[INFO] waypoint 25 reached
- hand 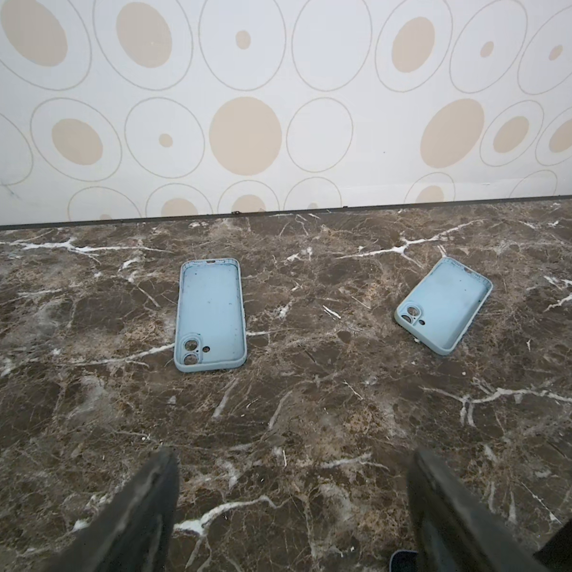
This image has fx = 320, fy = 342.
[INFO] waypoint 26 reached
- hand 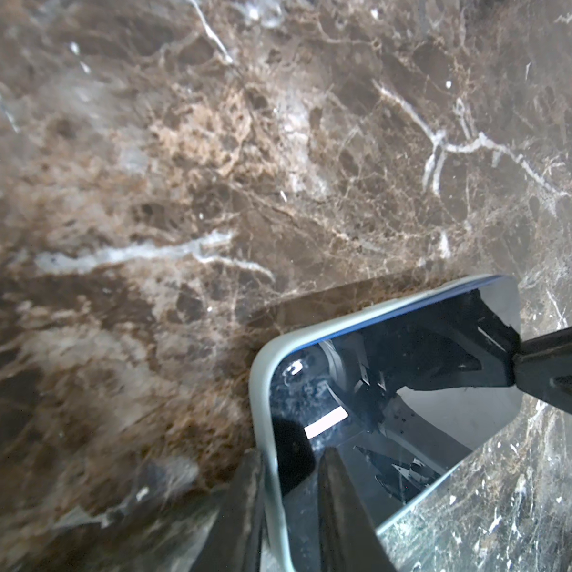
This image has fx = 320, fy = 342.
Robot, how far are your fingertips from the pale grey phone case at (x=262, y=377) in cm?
2.8 centimetres
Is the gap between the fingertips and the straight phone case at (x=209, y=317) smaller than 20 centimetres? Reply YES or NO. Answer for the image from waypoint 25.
NO
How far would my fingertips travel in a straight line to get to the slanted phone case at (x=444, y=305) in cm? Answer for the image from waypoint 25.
37.3 centimetres
